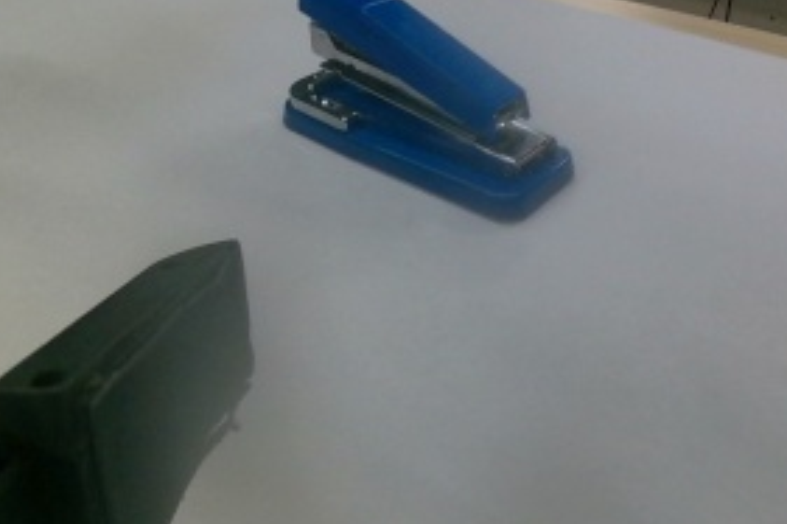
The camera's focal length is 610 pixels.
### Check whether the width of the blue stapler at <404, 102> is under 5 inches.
yes

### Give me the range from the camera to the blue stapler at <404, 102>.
25.2 centimetres

